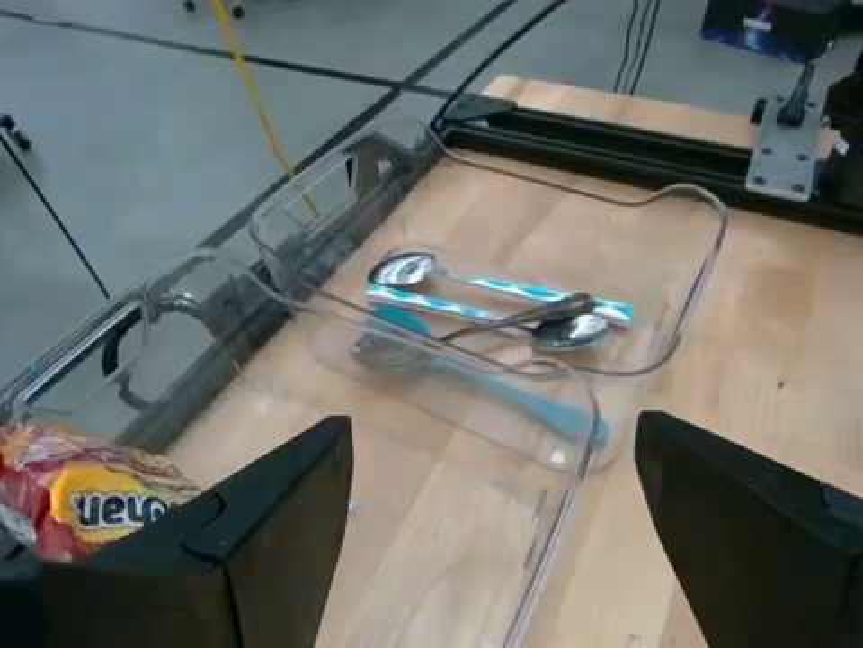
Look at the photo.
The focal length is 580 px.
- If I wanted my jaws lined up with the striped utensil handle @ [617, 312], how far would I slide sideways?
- Right by 12 centimeters.
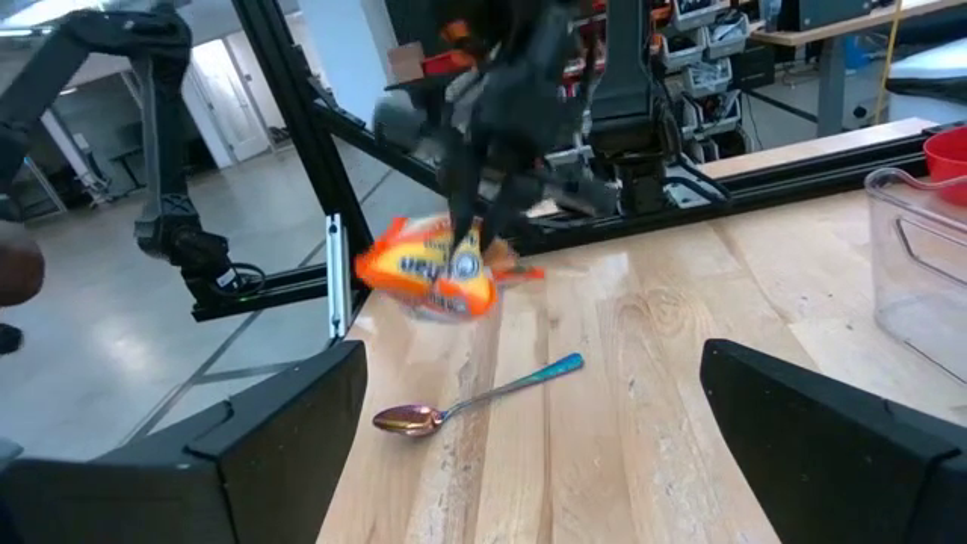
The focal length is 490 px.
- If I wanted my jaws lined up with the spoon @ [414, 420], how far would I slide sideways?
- Left by 7 centimeters.
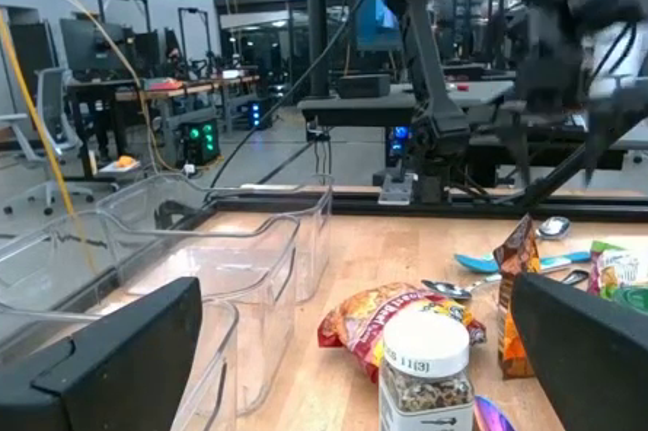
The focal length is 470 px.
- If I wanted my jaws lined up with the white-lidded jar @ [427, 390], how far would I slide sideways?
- Right by 5 centimeters.
